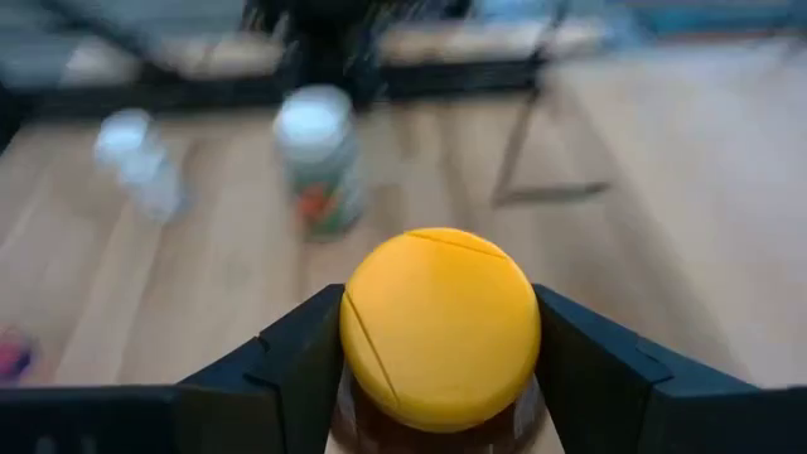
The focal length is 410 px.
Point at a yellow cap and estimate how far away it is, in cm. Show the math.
Location: (441, 322)
Endpoints: (341, 330), (539, 330)
Span in the image = 539 - 341 = 198 px
Physical span ≈ 4.3 cm
Depth = focal length · physical span / span in the image = 410 · 4.3 / 198 = 8.9 cm
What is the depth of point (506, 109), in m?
0.523
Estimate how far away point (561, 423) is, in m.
0.085
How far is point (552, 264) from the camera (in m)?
0.372
